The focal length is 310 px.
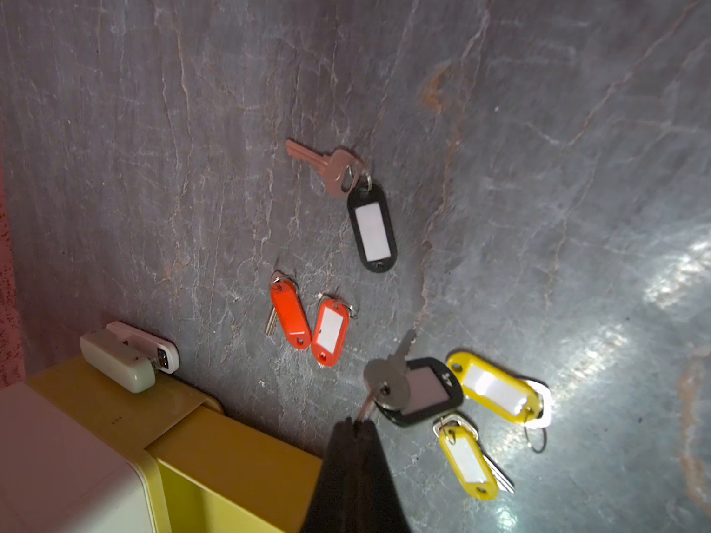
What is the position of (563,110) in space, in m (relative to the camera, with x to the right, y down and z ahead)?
(0.085, -0.060, 0.128)

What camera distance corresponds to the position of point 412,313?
0.601ft

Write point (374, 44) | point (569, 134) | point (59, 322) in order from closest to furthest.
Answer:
point (569, 134) < point (374, 44) < point (59, 322)

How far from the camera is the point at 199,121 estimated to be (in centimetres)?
21.7

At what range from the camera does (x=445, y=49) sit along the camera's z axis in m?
0.141

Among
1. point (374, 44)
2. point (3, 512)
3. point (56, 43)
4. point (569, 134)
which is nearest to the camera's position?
point (569, 134)

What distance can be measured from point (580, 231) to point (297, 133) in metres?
0.153

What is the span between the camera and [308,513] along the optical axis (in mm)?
63

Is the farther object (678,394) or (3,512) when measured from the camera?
(3,512)

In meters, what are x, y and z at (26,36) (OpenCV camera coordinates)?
(-0.312, -0.203, 0.290)

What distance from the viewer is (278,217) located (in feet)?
0.682

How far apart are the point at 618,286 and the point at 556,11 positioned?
10.8cm

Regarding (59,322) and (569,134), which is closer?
(569,134)

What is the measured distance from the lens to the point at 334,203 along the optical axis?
0.187 meters

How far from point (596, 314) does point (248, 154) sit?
21.1 centimetres

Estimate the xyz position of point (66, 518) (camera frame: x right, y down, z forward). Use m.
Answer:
(-0.181, 0.147, 0.196)

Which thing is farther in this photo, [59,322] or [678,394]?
[59,322]

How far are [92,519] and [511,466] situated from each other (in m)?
0.264

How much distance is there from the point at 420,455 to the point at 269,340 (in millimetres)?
132

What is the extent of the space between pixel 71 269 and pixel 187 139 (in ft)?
0.865

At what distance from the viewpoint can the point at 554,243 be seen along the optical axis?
142 mm

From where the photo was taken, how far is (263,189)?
8.18 inches

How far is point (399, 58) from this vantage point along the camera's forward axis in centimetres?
15.0
